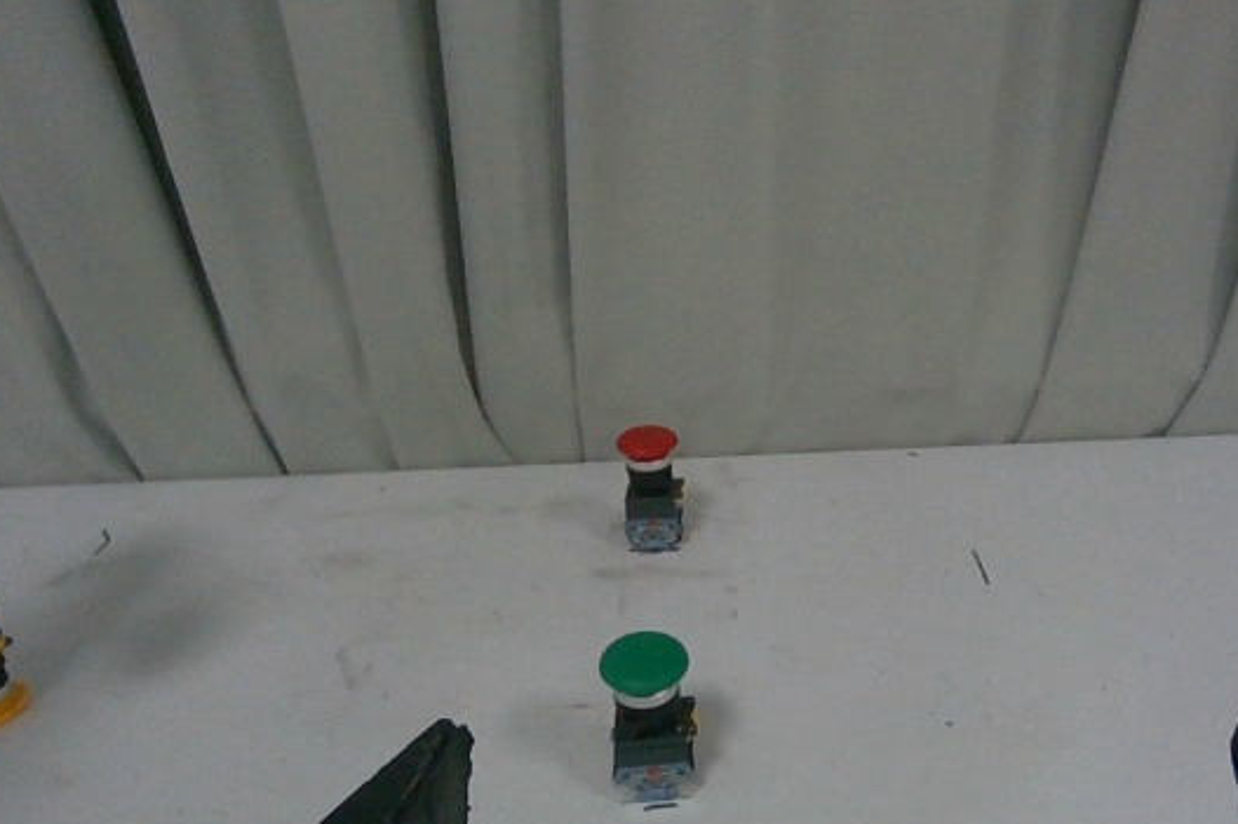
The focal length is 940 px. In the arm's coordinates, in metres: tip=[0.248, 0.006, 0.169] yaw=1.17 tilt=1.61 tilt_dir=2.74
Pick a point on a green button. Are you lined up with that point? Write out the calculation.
Green button: pixel (647, 665)
Where the gripper would land if lowered straight down: below the image
Error right in the image ≈ -0.053 m
Error up in the image ≈ 0.243 m
Image right, in the arm's axes = (cos(yaw), sin(yaw)) = (cos(1.17), sin(1.17)) = (0.390, 0.921)
Image up, in the arm's axes = (-sin(yaw), cos(yaw)) = (-0.921, 0.390)
Move = error right * image right + error up * image up = -0.053 * (0.390, 0.921) + 0.243 * (-0.921, 0.390) = (-0.244, 0.046) m
New position = tip + move = (0.248, 0.006) + (-0.244, 0.046) = (0.004, 0.052) m
Distance to move = sqrt((-0.244)^2 + 0.046^2) = 0.248 m
Lined up (within 0.02 m)? 0.248 >= 0.02, so no
